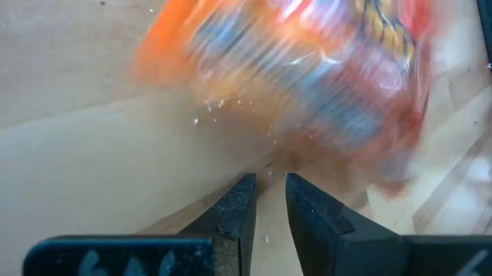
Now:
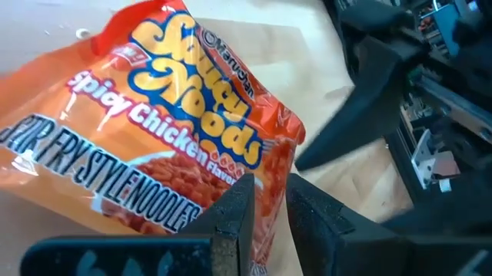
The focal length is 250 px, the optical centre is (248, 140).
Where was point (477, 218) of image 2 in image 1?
moved
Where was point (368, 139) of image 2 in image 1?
moved
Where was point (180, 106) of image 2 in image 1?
out of view
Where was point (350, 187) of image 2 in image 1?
[459, 98]
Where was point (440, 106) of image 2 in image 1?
moved
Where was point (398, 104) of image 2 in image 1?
out of view
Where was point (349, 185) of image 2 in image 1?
[459, 95]
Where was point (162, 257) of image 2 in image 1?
on the gripper
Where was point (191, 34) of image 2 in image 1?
out of view
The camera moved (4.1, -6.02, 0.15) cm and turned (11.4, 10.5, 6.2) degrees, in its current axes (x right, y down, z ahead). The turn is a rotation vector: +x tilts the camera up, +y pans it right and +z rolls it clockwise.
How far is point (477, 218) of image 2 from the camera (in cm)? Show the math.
Match in image 1: it moved, so can't triangulate
Depth ≈ 8.9 cm
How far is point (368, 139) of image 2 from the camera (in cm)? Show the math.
Match in image 1: it moved, so can't triangulate
Depth ≈ 14.9 cm
